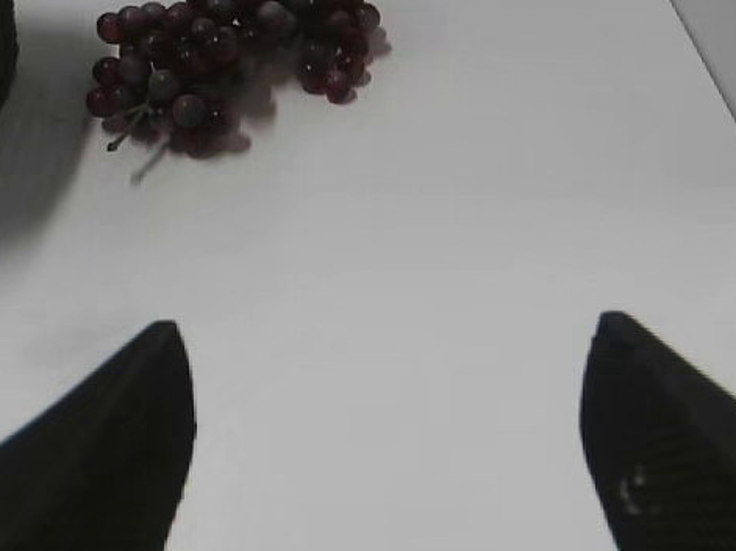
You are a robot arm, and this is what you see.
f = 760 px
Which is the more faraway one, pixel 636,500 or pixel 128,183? pixel 128,183
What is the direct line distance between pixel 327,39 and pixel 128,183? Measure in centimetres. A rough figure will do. 15 cm
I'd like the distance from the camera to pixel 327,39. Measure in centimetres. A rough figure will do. 49 cm
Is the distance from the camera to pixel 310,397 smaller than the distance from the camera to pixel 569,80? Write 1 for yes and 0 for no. 1
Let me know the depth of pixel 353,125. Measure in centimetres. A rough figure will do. 47 cm
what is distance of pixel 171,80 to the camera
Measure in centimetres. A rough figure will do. 43 cm
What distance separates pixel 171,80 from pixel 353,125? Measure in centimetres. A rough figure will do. 11 cm
